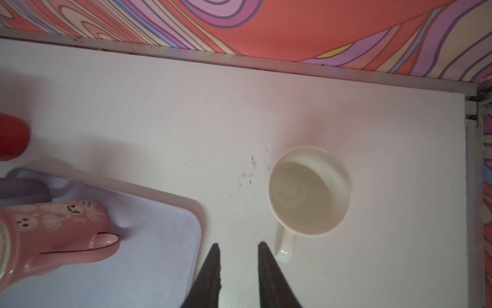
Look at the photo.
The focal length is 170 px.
fingertips to the pink mug under 40 cm?
1. Yes 2. No
1
Distance between end-effector fingertips and the handle located at (286, 236)?
1. 2.6 cm 2. 1.3 cm 3. 10.0 cm 4. 5.1 cm
3
